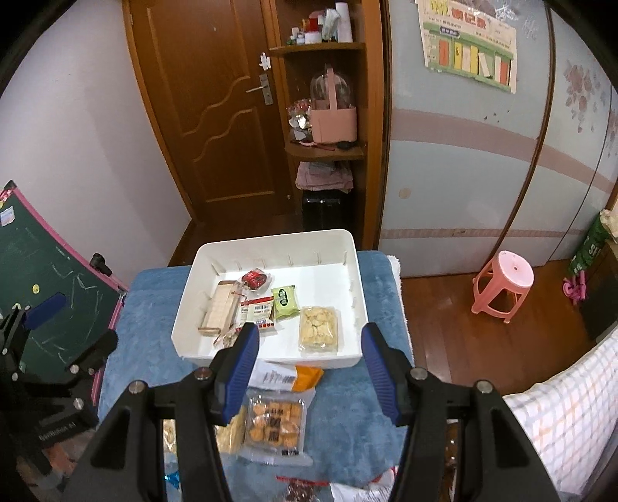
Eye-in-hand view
In the real scene, point (x=262, y=195) and point (x=455, y=302) are separated by 142.2 centimetres, point to point.
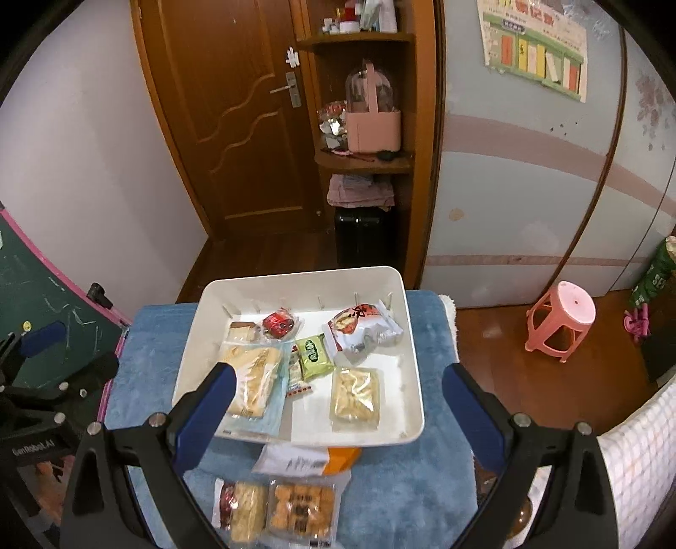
In the real scene, point (x=399, y=418) and point (x=322, y=487) are separated by 14.0 centimetres, point to point.
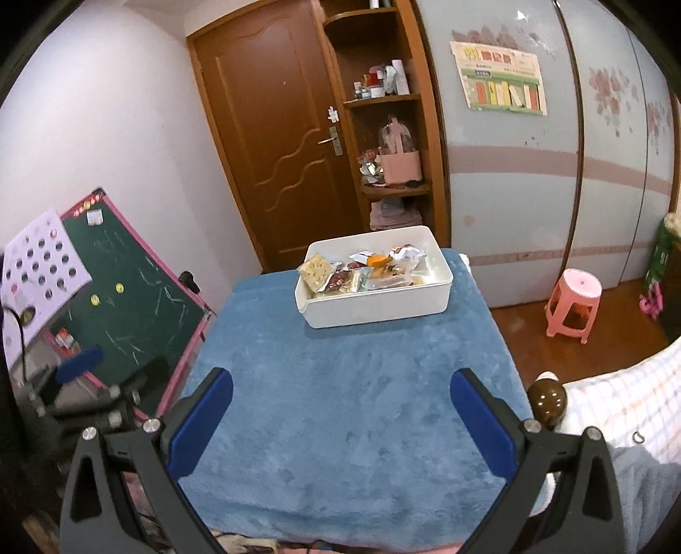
In the real scene, point (x=458, y=392) and point (x=124, y=281) are separated by 95.0 centimetres, point to point.
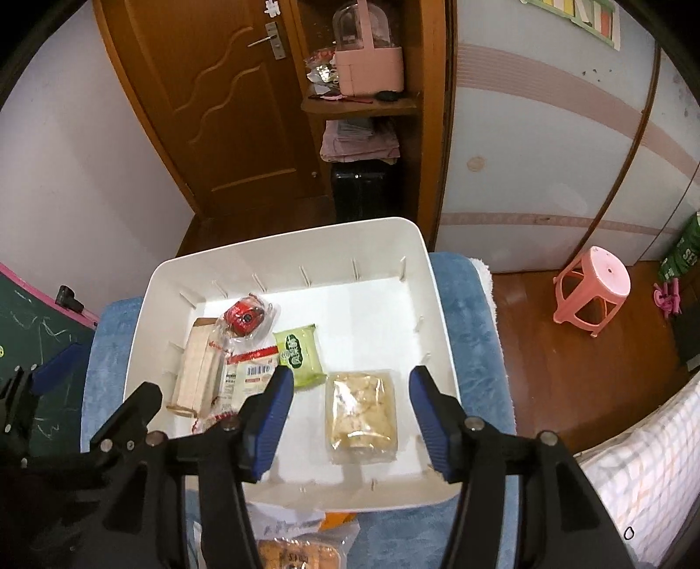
In the real scene, point (x=395, y=139) and point (x=288, y=294) are separated by 80.1 centimetres, point to point.
